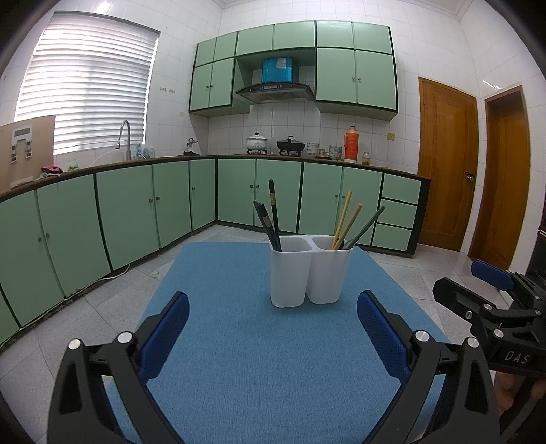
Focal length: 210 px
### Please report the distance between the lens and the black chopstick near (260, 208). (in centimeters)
roughly 28.5 cm

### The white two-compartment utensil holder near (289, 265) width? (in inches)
roughly 2.7 in

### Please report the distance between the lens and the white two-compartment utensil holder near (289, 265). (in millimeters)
roughly 346 mm

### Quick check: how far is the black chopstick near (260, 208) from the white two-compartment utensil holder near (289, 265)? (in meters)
roughly 0.115 m

